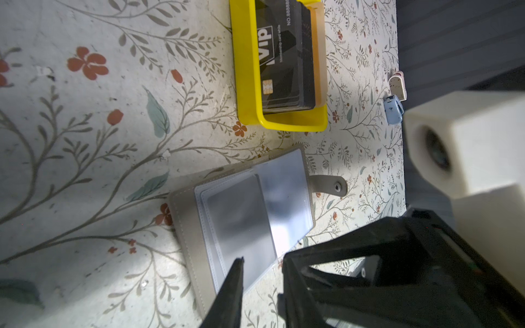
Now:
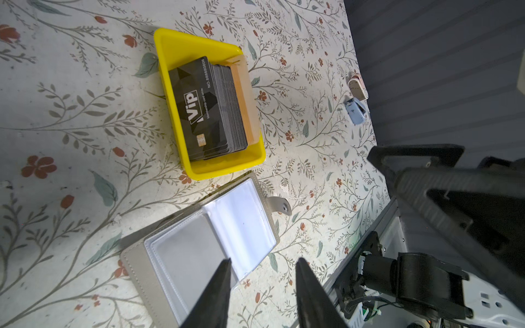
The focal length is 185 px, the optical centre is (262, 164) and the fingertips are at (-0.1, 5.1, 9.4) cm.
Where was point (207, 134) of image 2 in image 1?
[276, 81]
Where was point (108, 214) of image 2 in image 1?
[157, 147]
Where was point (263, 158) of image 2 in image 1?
[323, 126]
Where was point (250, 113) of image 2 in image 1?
[321, 70]
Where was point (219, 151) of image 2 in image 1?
[288, 103]
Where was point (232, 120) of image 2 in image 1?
[304, 71]
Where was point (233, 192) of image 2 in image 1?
[283, 159]
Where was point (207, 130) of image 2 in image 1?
[277, 76]
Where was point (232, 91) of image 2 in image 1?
[308, 39]
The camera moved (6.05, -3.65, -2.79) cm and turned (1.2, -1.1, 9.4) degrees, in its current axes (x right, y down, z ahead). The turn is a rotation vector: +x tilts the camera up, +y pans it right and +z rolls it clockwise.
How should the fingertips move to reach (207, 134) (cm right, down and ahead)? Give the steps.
Same point in image 1: (276, 81)
Lens distortion: small
Corrected for the turn = (276, 81) rotated by (-1.2, 1.1, -9.4) degrees = (266, 84)
Shift in x = 266 - 207 = 59 px
Pixels from centre = 266 - 262 = 4 px
Depth = (focal length * move right - pixels from centre * move ahead) / shift = (185 * 6.05 - 4 * (-2.79)) / 59 = (1119.25 - (-11.16)) / 59 = 1130.41 / 59 = 19.2 cm
Right of the camera ~ -5.7 cm
Down from the camera ~ -2.9 cm
Offset = (right, down, depth) - fingertips = (-5.7, -2.9, 19.2) - (-0.1, 5.1, 9.4) = (-5.6, -8.0, 9.8) cm
Between the fingers? no
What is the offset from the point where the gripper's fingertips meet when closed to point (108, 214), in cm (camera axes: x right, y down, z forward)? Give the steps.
Same point in image 1: (157, 147)
Lens distortion: small
Corrected for the turn = (157, 147) rotated by (-1.2, 1.1, -9.4) degrees = (161, 168)
Shift in x = 161 - 108 = 53 px
Pixels from centre = 161 - 262 = -101 px
Depth = (focal length * move right - pixels from centre * move ahead) / shift = (185 * 6.05 - (-101) * (-2.79)) / 53 = (1119.25 - 281.79) / 53 = 837.46 / 53 = 15.8 cm
Right of the camera ~ -13.3 cm
Down from the camera ~ 4.1 cm
Offset = (right, down, depth) - fingertips = (-13.3, 4.1, 15.8) - (-0.1, 5.1, 9.4) = (-13.2, -1.0, 6.4) cm
Between the fingers? no
